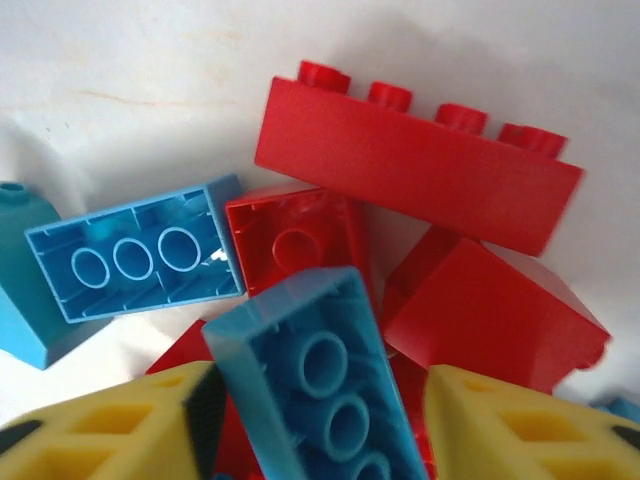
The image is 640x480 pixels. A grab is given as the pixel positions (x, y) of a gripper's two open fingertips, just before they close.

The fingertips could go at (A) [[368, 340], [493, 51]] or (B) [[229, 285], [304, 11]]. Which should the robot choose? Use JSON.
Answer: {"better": "A", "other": "off_balance"}

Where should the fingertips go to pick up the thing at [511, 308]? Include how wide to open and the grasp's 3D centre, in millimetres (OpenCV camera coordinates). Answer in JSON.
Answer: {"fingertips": [[377, 338], [484, 58]], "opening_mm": 80, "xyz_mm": [28, -6, 105]}

